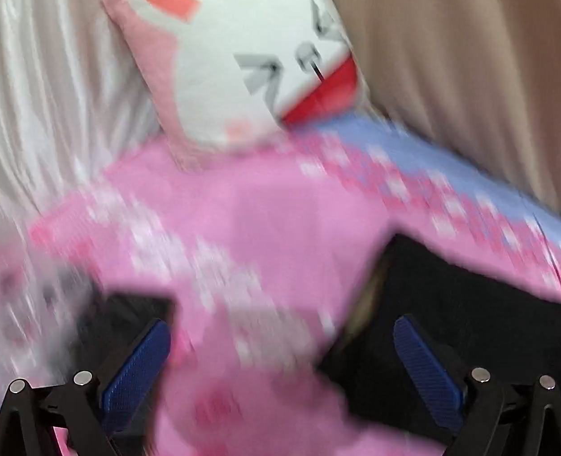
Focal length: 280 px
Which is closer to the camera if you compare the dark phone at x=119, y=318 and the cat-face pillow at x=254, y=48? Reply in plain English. The dark phone, by the look of it.
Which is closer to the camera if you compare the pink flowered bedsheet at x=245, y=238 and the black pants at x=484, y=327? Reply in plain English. The black pants, by the look of it.
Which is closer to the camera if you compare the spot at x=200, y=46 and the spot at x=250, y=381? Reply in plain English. The spot at x=250, y=381, by the look of it.
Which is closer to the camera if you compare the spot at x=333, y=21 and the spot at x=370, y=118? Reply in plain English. The spot at x=333, y=21, by the look of it.
